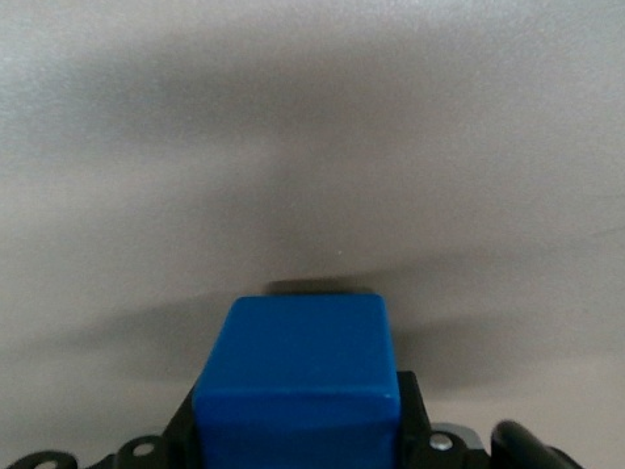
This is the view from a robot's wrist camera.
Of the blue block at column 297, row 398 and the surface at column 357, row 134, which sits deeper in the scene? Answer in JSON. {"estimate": "surface at column 357, row 134"}
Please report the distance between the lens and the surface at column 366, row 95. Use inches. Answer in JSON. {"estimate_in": 5.6}
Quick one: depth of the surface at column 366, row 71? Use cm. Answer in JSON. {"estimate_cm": 14.0}
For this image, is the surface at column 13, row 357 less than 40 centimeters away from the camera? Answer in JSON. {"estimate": true}
